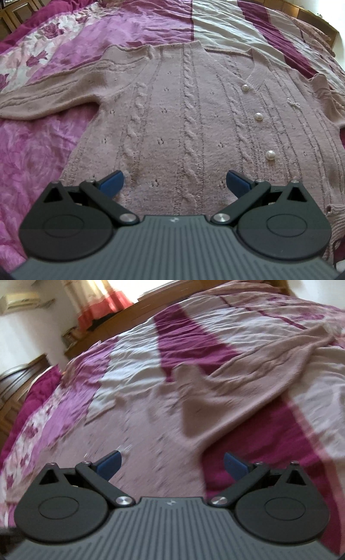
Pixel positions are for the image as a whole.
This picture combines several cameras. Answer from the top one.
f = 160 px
Give the depth of the surface at (224, 163) relative to the camera. Round it.

7 inches

Depth estimate for the surface at (115, 95), please. Round it.

9 inches

The bedspread at (133, 28) from the small sparkly motif at (293, 103), distance? Round it.

20 inches

Is the small sparkly motif at (293, 103) less than 7 inches from the camera? Write 1 for yes and 0 for no.

0

